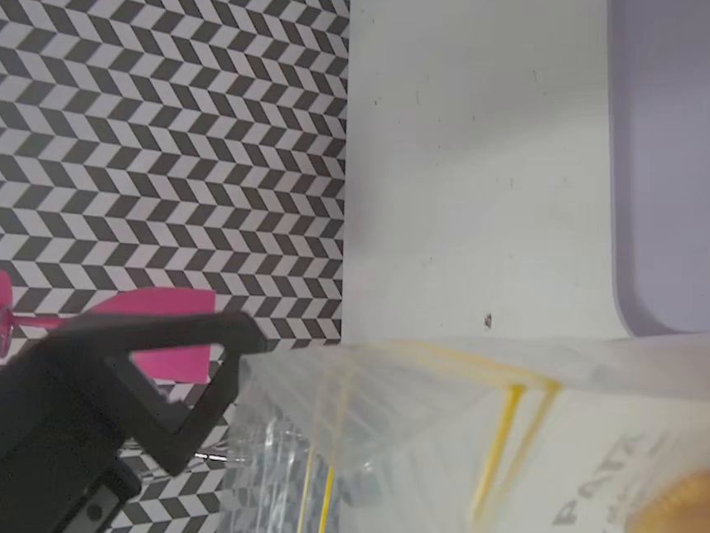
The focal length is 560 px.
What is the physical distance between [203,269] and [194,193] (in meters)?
0.09

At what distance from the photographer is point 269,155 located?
729 millimetres

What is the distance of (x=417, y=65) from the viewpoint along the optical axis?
1.595ft

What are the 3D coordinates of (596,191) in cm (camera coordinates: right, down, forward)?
(13.3, -3.7, 29.4)

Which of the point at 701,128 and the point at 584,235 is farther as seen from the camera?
the point at 584,235

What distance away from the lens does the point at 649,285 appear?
261 millimetres

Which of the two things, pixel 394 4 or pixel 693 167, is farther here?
pixel 394 4

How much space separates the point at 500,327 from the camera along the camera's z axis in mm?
367

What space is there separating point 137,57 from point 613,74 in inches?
21.71

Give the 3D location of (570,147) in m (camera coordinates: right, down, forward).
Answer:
(0.126, -0.063, 0.312)

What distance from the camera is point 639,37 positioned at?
0.27m

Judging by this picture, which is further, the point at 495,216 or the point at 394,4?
the point at 394,4

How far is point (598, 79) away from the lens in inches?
11.61

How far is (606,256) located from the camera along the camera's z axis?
28.6 centimetres

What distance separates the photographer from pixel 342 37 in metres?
0.75

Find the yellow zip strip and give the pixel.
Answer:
(496, 459)

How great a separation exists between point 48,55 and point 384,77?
1.187 feet

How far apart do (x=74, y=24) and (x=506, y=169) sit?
1.698 ft
